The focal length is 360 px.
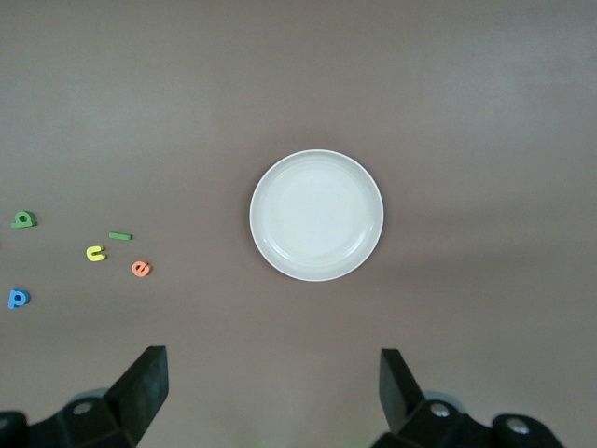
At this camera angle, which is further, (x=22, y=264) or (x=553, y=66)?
(x=22, y=264)

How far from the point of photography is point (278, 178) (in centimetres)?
53.6

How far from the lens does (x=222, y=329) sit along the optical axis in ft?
1.952

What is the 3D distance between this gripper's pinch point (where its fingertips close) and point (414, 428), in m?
0.079

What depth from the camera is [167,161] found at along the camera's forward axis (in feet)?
1.762

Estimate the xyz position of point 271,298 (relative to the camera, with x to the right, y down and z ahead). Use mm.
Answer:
(-47, 118, 585)

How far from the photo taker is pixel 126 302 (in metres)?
0.583

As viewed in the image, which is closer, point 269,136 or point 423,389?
point 269,136

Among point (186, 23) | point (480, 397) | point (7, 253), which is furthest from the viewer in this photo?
point (480, 397)

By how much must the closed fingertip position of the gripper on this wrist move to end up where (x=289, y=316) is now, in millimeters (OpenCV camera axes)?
(-8, 90, 428)

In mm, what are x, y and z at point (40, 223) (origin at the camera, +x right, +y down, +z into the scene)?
(-403, -3, 553)

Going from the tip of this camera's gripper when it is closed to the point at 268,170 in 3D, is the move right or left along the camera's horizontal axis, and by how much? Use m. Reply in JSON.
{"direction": "left", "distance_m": 0.038}

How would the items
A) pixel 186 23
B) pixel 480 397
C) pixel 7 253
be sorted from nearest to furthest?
pixel 186 23 < pixel 7 253 < pixel 480 397

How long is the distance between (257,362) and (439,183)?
1.360ft

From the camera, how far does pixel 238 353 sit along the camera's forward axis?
1.984 ft

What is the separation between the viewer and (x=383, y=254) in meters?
0.571

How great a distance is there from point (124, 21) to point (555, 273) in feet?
2.478

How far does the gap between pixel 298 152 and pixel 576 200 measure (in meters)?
0.441

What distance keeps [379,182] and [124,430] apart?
0.486 meters

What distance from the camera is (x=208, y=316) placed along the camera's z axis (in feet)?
1.937

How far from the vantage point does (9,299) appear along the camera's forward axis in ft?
1.872

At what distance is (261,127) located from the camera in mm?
529

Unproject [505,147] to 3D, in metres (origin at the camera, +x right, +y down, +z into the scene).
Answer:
(0.308, -0.117, 0.539)

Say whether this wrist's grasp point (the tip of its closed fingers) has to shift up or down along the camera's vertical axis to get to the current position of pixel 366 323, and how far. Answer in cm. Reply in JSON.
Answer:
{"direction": "down", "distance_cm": 10.2}

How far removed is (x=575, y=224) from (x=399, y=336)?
12.96 inches

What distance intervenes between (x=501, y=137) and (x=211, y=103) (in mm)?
432

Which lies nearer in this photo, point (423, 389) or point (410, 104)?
point (410, 104)
